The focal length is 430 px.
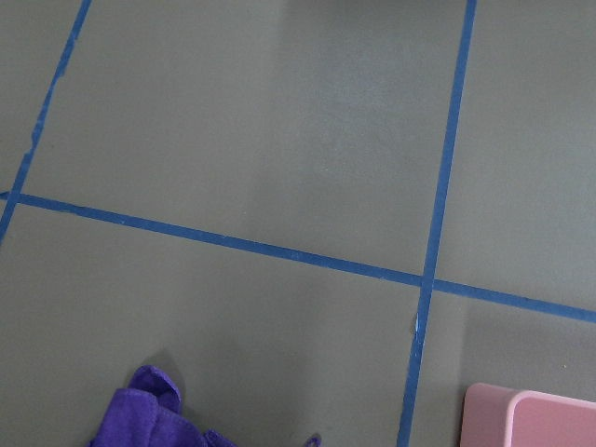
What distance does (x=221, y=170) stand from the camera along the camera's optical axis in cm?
41.7

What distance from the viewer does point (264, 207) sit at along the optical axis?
0.408 metres

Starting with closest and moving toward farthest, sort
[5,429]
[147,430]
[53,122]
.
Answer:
[147,430] → [5,429] → [53,122]

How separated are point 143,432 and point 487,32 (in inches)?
19.43

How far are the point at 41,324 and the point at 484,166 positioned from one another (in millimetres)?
438

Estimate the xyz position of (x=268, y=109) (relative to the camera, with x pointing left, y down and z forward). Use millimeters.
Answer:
(30, -112, 430)

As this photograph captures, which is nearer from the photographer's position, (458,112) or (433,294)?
(433,294)

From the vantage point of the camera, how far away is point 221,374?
378 millimetres

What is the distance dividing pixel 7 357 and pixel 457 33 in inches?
20.95

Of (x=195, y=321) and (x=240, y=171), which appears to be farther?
(x=240, y=171)

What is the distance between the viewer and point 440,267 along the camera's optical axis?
39.2 cm

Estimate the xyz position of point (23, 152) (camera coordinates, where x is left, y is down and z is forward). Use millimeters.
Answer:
(274, -69, 427)

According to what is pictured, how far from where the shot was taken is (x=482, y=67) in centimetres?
43.3

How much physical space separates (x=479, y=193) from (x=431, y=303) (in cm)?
11.4

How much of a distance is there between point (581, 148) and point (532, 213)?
0.276 ft

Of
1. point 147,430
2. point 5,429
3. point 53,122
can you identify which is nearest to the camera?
point 147,430

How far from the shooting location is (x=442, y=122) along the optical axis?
0.422 metres

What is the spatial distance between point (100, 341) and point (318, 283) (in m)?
0.204

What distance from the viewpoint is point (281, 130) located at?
424 mm

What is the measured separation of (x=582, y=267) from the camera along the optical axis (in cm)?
38.9

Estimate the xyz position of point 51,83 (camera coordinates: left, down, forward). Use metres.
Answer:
(0.255, -0.143, 0.442)

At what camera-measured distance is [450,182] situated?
0.409m
